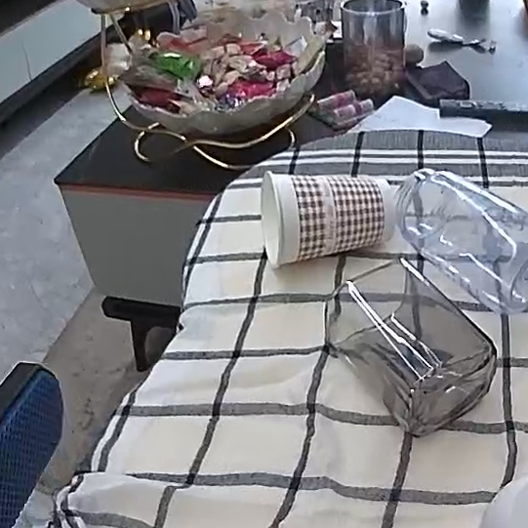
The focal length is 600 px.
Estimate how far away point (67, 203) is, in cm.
79.3
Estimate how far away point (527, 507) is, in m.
0.215
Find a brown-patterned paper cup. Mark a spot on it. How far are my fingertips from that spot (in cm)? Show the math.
Where the fingertips would meet: at (308, 355), depth ≈ 13.1 cm
Brown-patterned paper cup: at (313, 216), depth ≈ 42.7 cm
Forward = object depth - fingertip depth = 42.7 - 13.1 = 29.6 cm
Right of the fingertips ≈ 0.3 cm
Down from the fingertips ≈ -2.3 cm
Distance = sqrt(forward^2 + right^2 + down^2) = sqrt(29.6^2 + 0.3^2 + (-2.3)^2) = 29.7 cm
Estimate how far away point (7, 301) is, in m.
1.176
